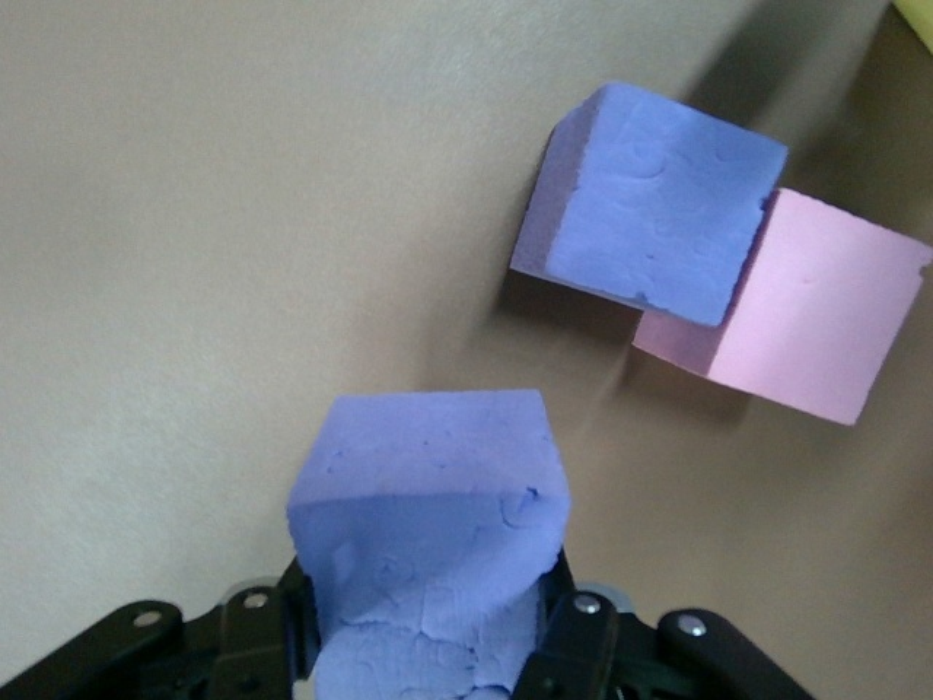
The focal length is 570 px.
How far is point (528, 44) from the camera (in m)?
0.210
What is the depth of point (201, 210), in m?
0.205
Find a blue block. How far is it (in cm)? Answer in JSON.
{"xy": [652, 190], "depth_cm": 16.8}
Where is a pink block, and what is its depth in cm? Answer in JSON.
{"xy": [831, 285], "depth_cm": 17.9}
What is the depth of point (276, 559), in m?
0.234
